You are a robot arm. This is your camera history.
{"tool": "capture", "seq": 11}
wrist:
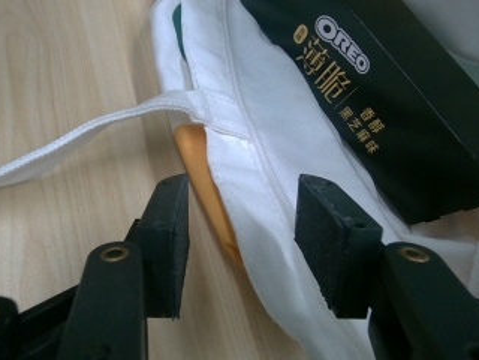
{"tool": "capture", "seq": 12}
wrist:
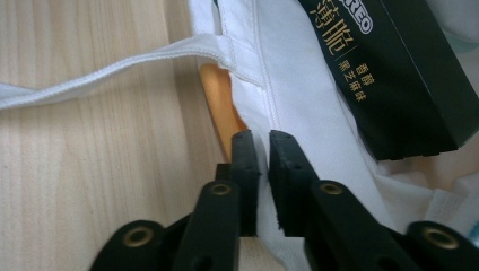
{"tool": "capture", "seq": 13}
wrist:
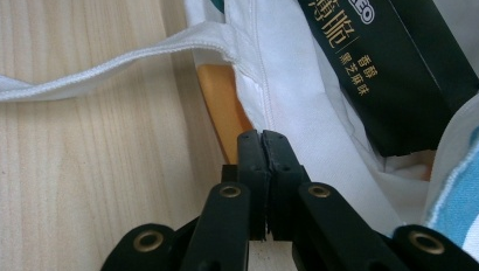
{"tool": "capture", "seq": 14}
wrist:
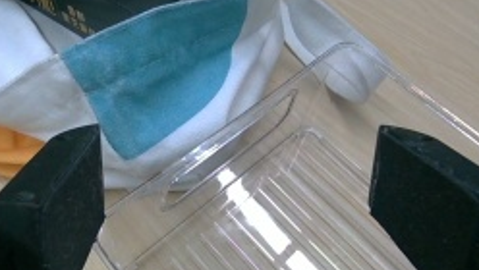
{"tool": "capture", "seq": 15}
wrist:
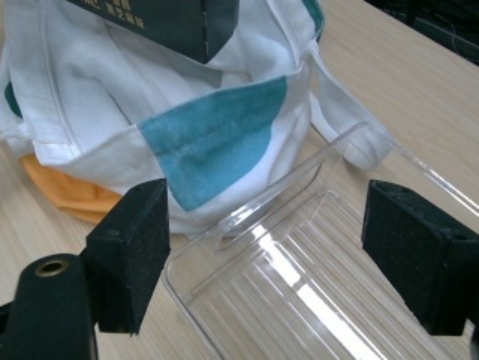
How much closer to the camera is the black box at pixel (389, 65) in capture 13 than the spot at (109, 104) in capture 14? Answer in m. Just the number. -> 0.033
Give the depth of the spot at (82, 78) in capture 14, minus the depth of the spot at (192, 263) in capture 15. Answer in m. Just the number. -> -0.044
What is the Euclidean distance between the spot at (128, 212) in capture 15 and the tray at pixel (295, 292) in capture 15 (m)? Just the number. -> 0.171
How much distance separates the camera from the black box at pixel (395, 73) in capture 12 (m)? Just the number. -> 0.147
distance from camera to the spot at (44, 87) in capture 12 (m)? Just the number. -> 0.114
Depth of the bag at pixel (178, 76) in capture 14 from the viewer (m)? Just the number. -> 0.209
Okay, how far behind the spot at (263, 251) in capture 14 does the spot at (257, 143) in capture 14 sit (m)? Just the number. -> 0.035
